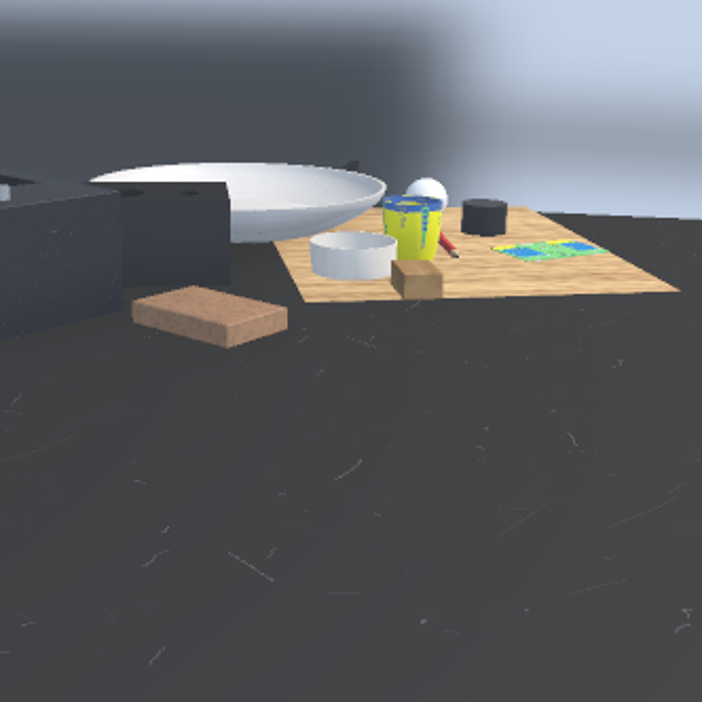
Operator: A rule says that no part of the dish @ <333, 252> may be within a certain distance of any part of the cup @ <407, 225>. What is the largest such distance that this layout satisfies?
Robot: Around 11 millimetres.
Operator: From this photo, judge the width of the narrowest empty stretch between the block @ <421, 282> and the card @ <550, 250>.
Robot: Around 116 millimetres.
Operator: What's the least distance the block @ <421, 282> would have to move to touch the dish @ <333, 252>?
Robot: Around 17 millimetres.
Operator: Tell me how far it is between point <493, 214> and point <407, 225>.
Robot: Around 140 millimetres.
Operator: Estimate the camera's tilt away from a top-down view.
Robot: Around 72 deg.
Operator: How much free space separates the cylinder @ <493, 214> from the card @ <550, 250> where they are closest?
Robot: Around 39 millimetres.
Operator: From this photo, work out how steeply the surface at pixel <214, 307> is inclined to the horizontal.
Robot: Around 0 deg.
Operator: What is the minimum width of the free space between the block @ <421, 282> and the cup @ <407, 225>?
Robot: Around 63 millimetres.
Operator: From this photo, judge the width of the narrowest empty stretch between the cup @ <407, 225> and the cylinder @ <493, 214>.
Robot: Around 87 millimetres.
